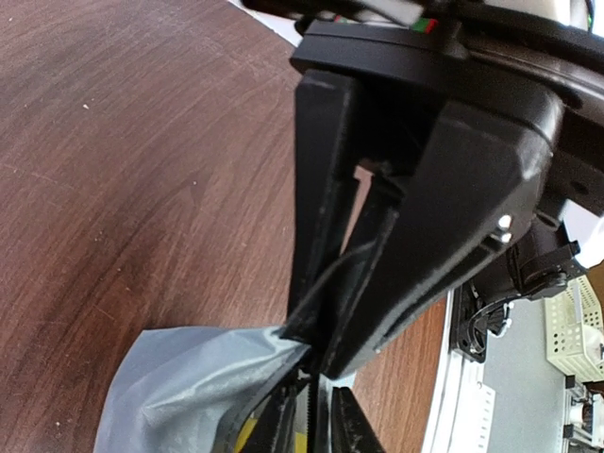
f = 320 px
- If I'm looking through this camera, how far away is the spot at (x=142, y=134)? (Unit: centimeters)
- Approximately 20.2 centimeters
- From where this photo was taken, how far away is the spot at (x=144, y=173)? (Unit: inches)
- Approximately 7.6 inches
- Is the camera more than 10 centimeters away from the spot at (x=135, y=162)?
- Yep
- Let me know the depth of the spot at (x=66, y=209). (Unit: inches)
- Approximately 6.1 inches
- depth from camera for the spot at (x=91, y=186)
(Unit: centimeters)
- Approximately 16.9 centimeters
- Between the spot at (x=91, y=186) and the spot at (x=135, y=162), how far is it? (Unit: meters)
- Approximately 0.036 meters
